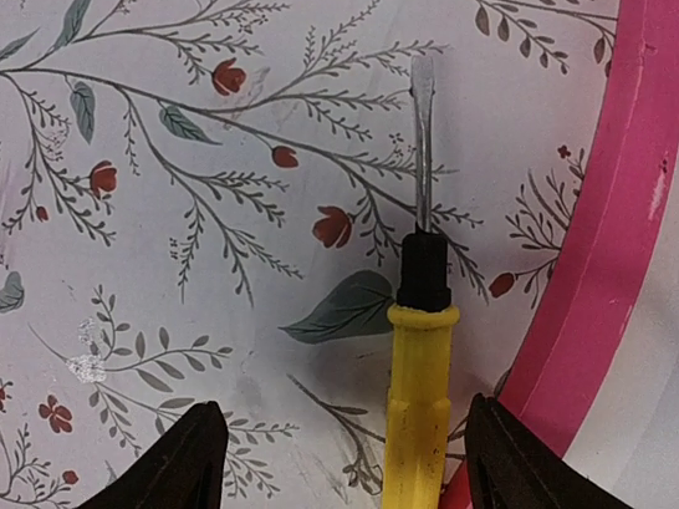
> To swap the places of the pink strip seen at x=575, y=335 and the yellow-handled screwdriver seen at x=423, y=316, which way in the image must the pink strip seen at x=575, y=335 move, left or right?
left
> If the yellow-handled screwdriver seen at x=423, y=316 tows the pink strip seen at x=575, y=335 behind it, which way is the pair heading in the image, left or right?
left
